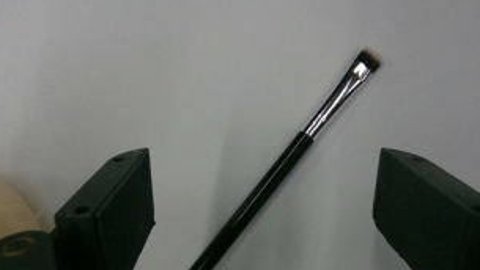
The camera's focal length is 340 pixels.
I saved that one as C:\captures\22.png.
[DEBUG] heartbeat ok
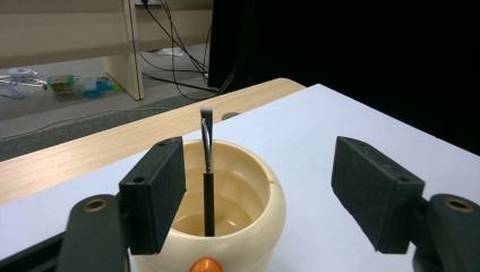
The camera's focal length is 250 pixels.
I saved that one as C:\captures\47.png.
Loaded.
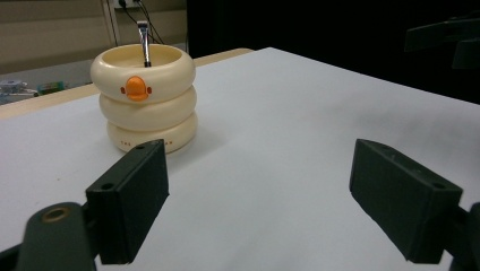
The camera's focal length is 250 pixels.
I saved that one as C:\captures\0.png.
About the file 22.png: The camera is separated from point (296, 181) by 0.151 meters.
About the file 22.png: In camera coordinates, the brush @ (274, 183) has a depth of 0.152 meters.
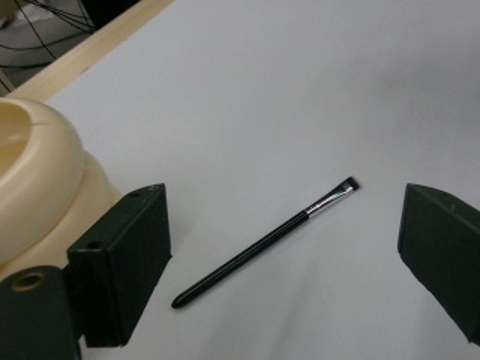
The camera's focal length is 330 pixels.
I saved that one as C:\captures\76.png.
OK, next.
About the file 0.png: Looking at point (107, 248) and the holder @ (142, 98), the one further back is the holder @ (142, 98).
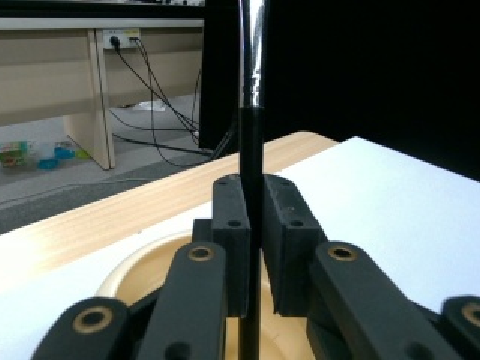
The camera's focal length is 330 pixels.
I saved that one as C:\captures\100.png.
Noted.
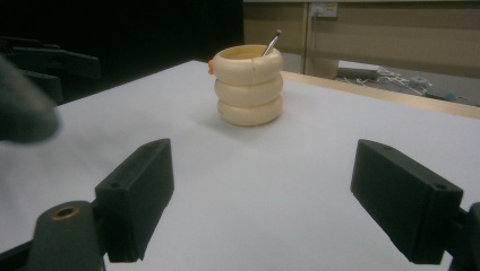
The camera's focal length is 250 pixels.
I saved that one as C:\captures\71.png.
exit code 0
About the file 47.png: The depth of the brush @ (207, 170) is 0.170 meters.
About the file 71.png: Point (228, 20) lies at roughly 0.947 meters from the camera.
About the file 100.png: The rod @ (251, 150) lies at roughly 0.091 meters from the camera.
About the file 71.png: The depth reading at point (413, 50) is 1.376 meters.
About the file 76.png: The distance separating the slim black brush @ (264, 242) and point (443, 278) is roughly 0.139 meters.
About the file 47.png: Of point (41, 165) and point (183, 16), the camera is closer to point (41, 165).
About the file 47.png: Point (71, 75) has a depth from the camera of 1.719 meters.
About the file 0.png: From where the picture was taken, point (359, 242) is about 0.203 meters away.
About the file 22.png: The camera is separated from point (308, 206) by 0.148 meters.
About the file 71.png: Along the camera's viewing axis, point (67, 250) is 0.047 meters out.
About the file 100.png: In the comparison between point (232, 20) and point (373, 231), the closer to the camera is point (373, 231).
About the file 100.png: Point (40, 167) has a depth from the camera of 1.633 meters.
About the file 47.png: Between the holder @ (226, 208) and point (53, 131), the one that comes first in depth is the holder @ (226, 208).
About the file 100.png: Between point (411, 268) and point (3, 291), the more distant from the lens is point (411, 268).
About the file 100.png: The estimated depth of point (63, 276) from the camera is 0.244 meters.
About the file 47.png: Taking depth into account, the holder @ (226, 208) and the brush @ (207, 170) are 0.075 meters apart.
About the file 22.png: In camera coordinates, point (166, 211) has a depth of 0.154 meters.
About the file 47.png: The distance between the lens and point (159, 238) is 0.073 meters.
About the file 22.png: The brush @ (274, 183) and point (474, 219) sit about 0.091 meters from each other.
